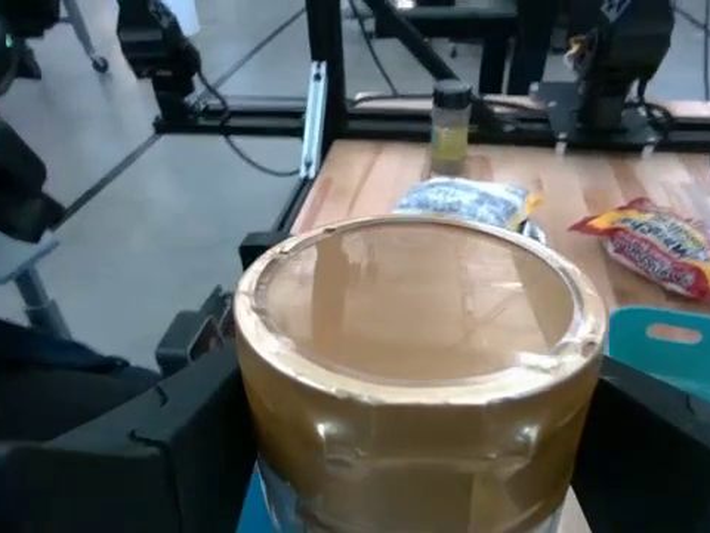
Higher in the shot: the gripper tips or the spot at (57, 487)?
The gripper tips are higher in the shot.
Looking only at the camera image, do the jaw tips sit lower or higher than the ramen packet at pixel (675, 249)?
The jaw tips are lower in the camera image.
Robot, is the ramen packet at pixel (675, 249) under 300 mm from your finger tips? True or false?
False.
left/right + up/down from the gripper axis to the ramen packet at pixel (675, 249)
To line the gripper up with the ramen packet at pixel (675, 249) in its own frame, it should move 253 mm to the right and 70 mm down.
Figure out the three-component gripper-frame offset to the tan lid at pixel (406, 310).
You'd move 2 mm to the left, 16 mm up and 13 mm back.
